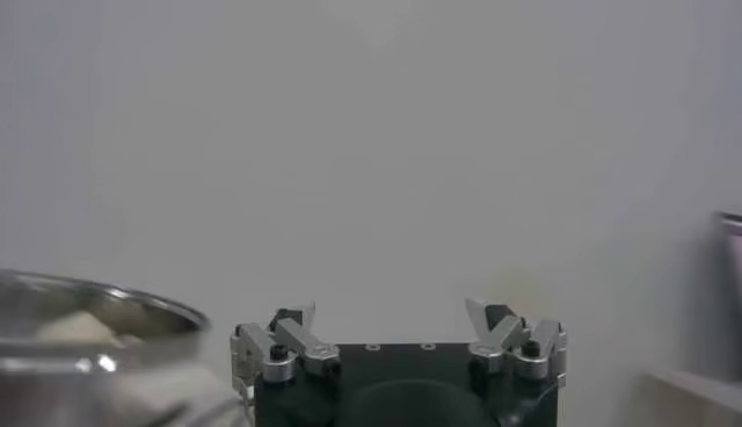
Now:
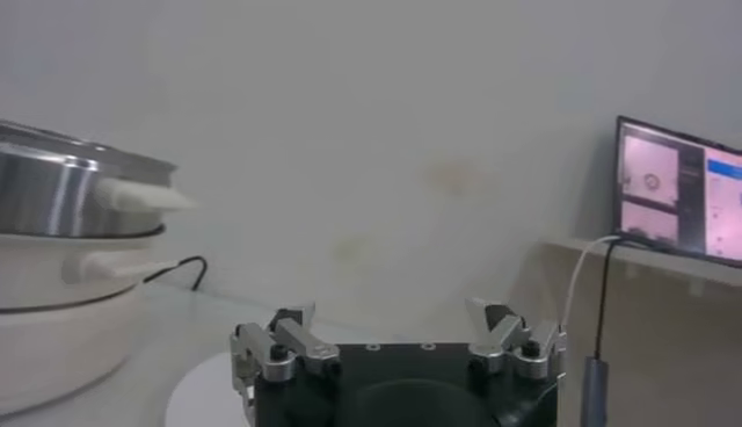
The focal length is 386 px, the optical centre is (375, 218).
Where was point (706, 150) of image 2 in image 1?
out of view
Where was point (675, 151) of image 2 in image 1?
out of view
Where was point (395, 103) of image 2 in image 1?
[443, 211]
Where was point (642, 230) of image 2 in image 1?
out of view
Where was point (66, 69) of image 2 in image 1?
[119, 200]
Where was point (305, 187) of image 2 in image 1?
[349, 308]
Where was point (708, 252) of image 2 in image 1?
out of view
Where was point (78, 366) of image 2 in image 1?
out of view
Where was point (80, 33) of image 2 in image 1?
[134, 166]
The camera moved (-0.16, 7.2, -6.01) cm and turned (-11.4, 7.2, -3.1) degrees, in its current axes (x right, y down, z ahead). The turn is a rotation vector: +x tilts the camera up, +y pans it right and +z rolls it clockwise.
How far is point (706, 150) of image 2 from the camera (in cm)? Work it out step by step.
Match in image 1: out of view, so can't triangulate
Depth ≈ 70.4 cm
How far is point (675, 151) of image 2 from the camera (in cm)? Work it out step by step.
Match in image 1: out of view, so can't triangulate
Depth ≈ 69.4 cm
